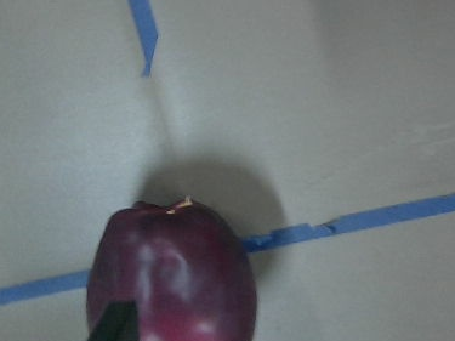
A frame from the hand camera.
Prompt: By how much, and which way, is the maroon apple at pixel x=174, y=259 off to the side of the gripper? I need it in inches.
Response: Lining my fingers up with the maroon apple at pixel x=174, y=259 takes a sideways move of 2.1 inches left.

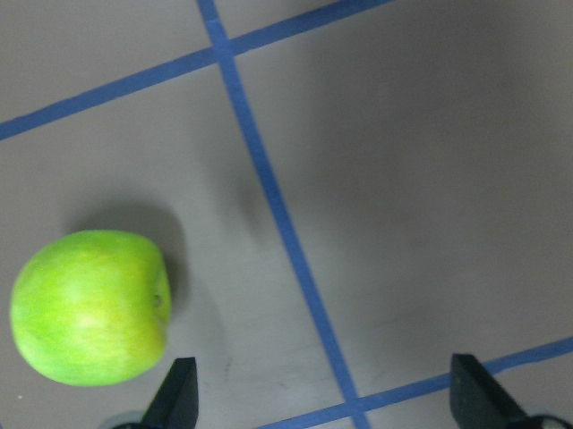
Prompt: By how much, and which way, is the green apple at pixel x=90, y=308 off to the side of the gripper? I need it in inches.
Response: Lining my fingers up with the green apple at pixel x=90, y=308 takes a sideways move of 4.3 inches left.

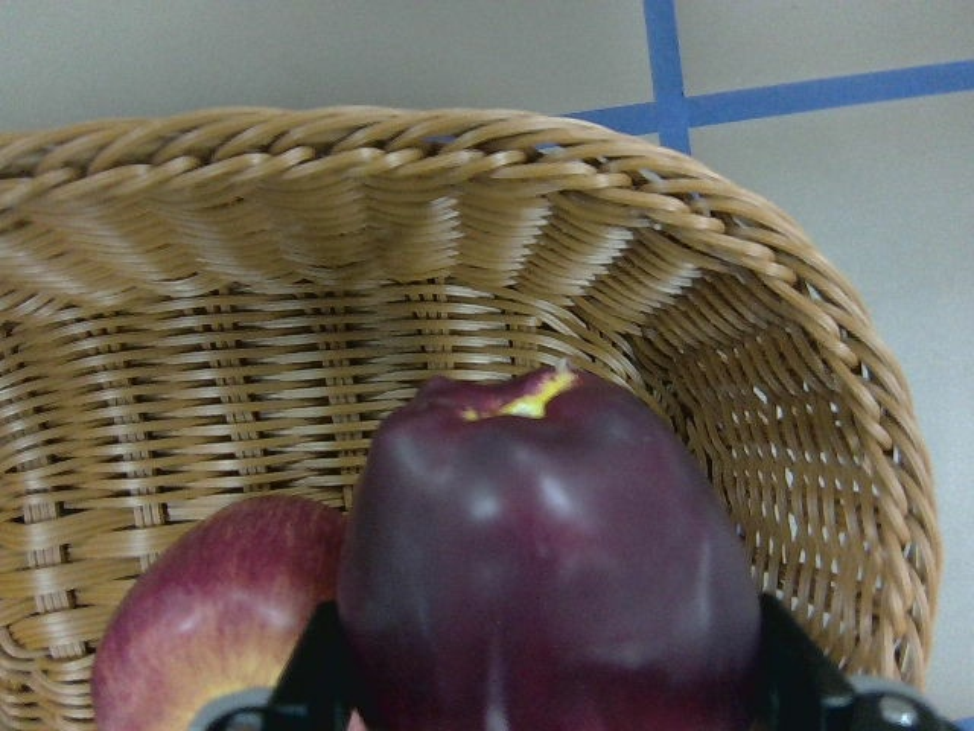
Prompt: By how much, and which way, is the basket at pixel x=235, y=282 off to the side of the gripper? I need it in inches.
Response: Lining my fingers up with the basket at pixel x=235, y=282 takes a sideways move of 3.5 inches left.

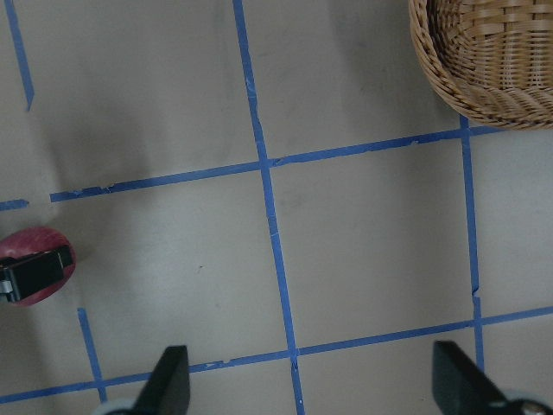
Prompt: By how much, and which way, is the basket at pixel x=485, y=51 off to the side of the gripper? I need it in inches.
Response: Lining my fingers up with the basket at pixel x=485, y=51 takes a sideways move of 8.4 inches right.

